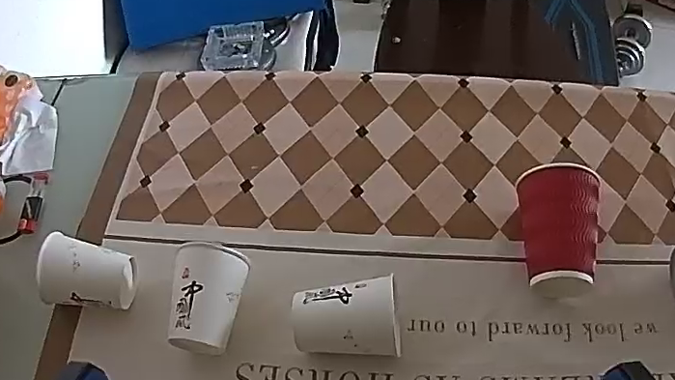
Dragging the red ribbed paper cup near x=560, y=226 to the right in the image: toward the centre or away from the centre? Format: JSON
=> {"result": "away from the centre"}
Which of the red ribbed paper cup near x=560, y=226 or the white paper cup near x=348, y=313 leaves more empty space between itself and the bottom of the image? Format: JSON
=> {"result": "the red ribbed paper cup"}
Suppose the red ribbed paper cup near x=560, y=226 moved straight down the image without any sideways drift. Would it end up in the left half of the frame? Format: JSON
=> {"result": "no"}
